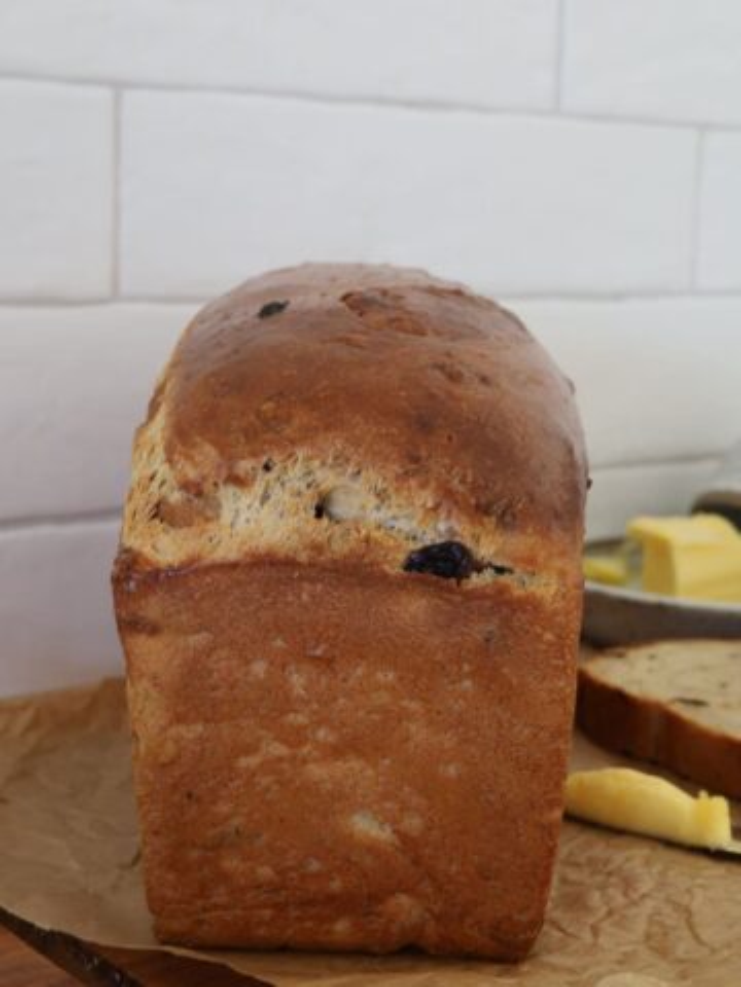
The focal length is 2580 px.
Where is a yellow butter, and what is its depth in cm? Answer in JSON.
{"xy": [649, 807], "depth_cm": 71.0}
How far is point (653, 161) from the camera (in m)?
0.991
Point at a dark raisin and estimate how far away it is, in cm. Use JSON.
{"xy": [443, 560], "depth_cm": 61.4}
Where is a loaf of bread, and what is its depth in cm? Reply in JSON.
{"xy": [355, 617], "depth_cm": 61.6}
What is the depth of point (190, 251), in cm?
82.2
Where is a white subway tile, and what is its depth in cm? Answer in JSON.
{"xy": [398, 196], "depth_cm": 88.4}
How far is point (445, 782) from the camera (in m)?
0.626
